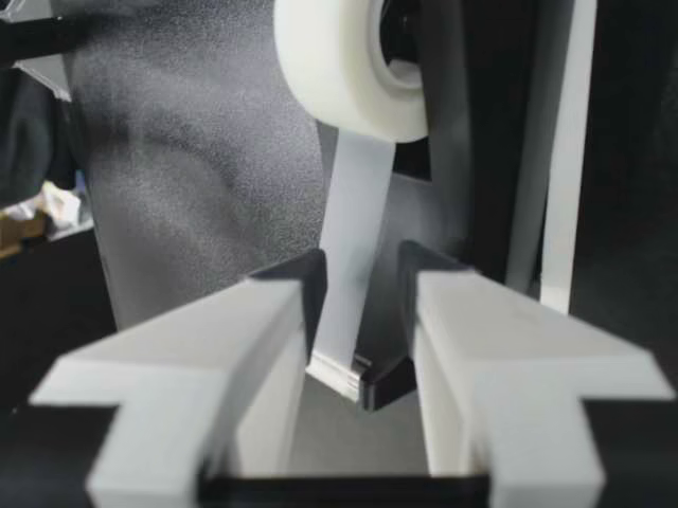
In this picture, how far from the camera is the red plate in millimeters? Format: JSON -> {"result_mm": null}
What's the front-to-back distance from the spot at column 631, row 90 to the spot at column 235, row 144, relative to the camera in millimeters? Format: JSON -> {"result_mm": 127}
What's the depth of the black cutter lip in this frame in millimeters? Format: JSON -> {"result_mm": 166}
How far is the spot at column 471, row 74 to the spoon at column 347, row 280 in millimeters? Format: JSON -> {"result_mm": null}
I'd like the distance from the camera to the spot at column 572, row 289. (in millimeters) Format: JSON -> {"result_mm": 187}
